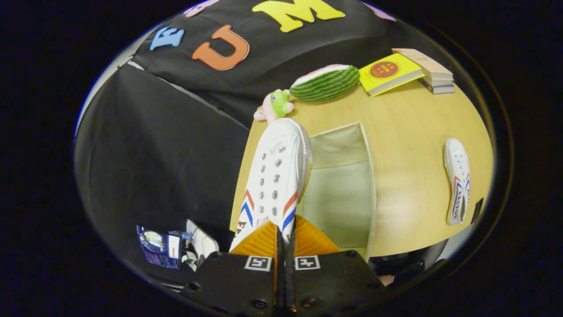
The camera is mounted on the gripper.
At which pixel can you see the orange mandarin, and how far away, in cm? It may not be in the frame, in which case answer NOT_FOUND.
NOT_FOUND

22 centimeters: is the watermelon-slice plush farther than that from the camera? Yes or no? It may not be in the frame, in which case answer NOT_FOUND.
Yes.

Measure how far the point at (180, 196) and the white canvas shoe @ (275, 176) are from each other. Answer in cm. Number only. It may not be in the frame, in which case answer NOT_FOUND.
92.8

